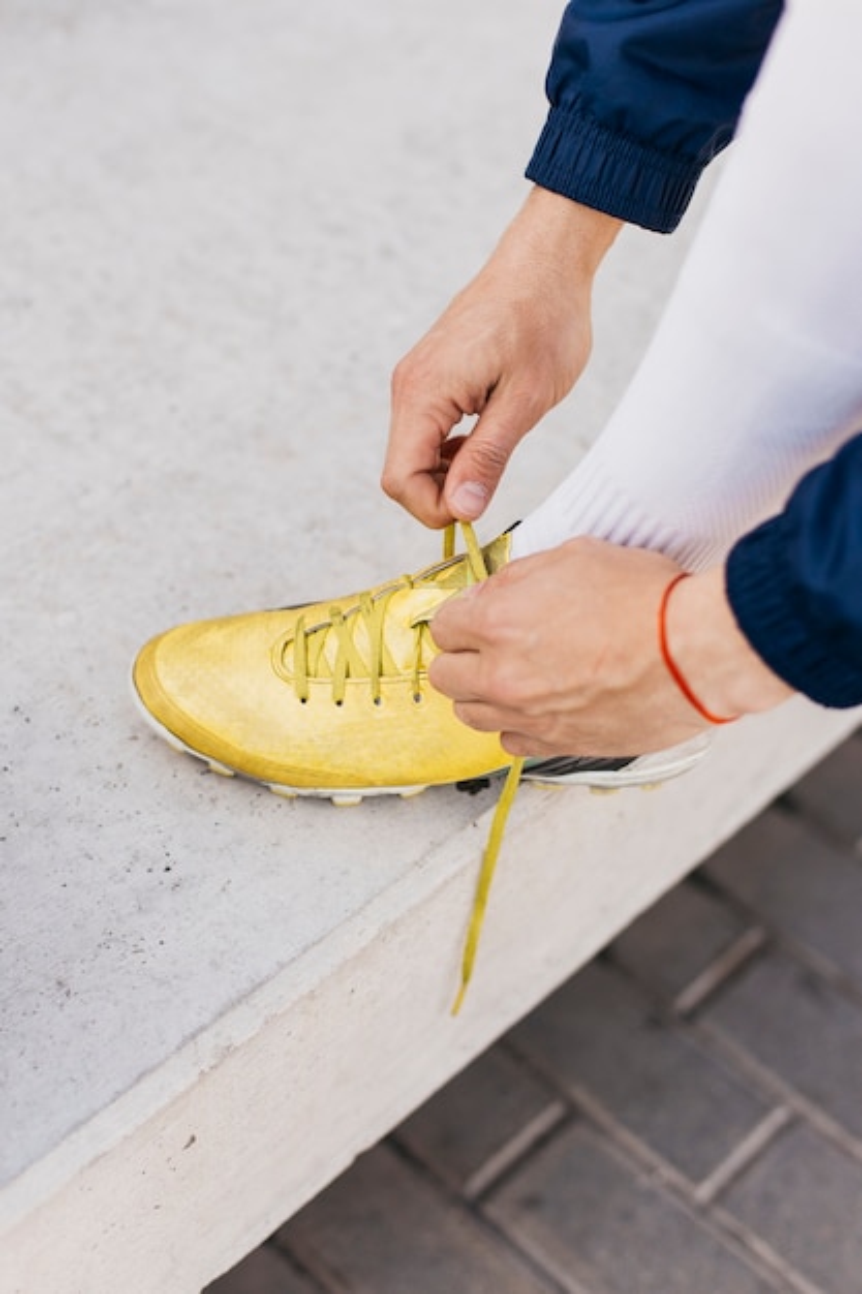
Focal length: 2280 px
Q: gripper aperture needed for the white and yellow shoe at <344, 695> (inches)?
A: About 4.1 inches
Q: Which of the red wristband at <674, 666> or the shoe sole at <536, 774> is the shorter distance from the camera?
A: The red wristband
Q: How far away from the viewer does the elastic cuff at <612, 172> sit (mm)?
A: About 1133 millimetres
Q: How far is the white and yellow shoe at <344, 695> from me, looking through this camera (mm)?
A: About 1159 millimetres
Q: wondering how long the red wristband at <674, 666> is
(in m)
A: About 0.059 metres
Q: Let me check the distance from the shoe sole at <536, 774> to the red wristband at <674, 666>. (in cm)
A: About 19.7 centimetres
